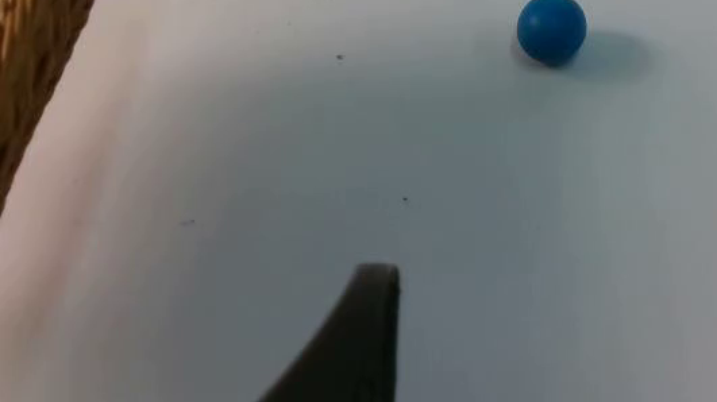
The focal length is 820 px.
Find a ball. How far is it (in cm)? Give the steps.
Position in the image: (551, 27)
Opposite edges: (516, 31), (586, 31)
Apparent span = 586 - 516 = 70 px
Real span ~ 4.3 cm
Depth = focal length * real span / apparent span = 820 * 4.3 / 70 = 50.4 cm
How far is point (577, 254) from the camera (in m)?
0.435
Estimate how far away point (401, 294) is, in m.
0.427
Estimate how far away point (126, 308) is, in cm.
43.1
